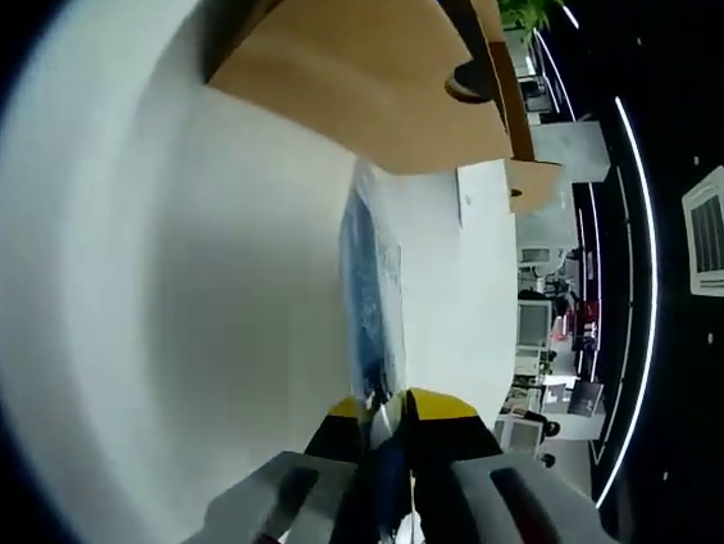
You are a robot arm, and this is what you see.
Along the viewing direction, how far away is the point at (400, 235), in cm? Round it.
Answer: Approximately 21 centimeters
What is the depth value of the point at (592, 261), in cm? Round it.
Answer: Approximately 370 centimeters
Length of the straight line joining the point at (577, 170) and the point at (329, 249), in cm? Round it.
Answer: Approximately 562 centimeters
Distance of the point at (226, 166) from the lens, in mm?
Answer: Approximately 102 millimeters
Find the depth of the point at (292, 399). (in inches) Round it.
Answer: Approximately 5 inches
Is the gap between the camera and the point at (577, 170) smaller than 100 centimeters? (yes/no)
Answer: No
